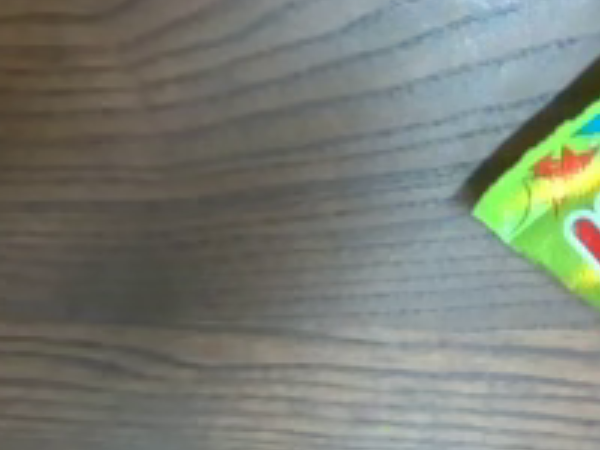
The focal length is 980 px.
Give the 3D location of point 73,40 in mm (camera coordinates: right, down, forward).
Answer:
(-69, -56, 290)

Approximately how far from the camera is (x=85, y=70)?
0.292m

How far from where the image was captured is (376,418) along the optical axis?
31.9cm

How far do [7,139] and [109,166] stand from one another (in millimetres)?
33

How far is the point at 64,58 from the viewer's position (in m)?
0.291

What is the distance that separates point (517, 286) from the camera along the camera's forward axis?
310mm

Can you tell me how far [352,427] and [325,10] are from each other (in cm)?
13.2

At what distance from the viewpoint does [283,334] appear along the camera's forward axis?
12.28 inches

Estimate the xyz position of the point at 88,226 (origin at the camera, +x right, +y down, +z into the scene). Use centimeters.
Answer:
(-6.7, 0.1, 30.3)

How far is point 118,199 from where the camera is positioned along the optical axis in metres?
0.301

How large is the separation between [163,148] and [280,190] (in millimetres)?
38

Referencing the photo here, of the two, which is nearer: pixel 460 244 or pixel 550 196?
pixel 550 196

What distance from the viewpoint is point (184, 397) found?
0.316 metres

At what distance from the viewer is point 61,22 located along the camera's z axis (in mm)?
289

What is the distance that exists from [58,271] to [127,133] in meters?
0.050

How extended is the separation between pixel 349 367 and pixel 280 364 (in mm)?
22

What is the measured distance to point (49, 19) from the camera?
28.8 centimetres

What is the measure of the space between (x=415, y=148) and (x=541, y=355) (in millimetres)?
77

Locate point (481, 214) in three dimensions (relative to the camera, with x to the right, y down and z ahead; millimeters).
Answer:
(53, -3, 295)

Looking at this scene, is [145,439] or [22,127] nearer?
[22,127]
